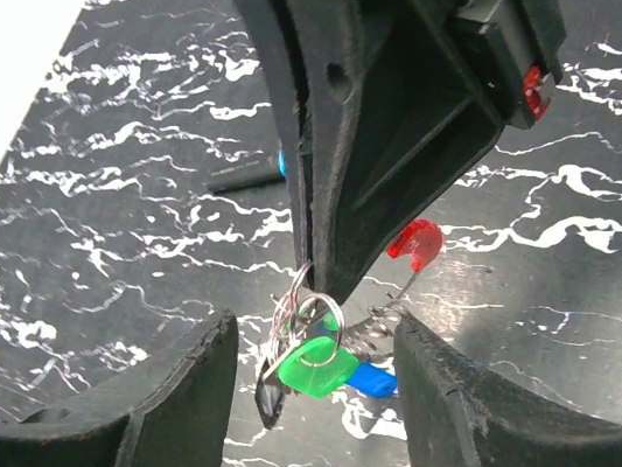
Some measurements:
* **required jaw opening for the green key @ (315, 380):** 19 mm
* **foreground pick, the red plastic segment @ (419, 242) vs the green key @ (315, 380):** the green key
